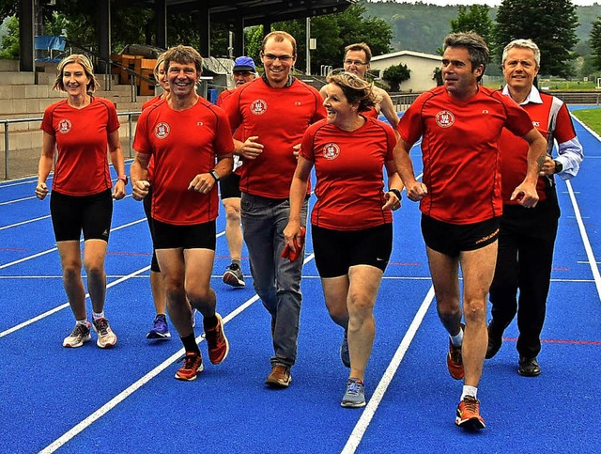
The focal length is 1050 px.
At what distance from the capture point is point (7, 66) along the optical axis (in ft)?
117

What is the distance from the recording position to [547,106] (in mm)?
6613

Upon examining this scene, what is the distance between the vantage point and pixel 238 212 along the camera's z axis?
33.6 feet

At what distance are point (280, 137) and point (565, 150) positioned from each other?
5.92 feet

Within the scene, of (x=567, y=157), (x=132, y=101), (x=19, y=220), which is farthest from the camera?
(x=132, y=101)

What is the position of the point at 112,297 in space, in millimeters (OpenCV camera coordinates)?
(-1712, 640, 9547)

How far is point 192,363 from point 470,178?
7.29 ft

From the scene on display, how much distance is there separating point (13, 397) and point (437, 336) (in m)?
3.19

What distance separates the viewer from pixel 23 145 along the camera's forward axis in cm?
2703

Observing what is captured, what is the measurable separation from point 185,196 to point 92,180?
1278mm

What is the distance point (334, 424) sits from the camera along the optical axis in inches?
228

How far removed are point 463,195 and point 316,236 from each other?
931mm

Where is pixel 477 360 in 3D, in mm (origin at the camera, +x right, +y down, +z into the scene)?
(976, 735, 5789)

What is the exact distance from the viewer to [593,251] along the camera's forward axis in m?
12.2

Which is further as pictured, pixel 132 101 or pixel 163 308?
pixel 132 101

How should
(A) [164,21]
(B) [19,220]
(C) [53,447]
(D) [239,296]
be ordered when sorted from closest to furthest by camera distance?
(C) [53,447] → (D) [239,296] → (B) [19,220] → (A) [164,21]

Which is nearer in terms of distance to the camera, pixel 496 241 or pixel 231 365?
pixel 496 241

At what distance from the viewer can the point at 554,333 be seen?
26.5ft

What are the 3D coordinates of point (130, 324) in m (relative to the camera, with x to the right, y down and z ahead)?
(-1.36, 0.78, 8.41)

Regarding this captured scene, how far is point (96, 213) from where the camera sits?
752cm

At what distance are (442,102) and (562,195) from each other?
43.7 ft

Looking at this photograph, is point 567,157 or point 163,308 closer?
point 567,157

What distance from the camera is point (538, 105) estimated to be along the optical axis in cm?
660
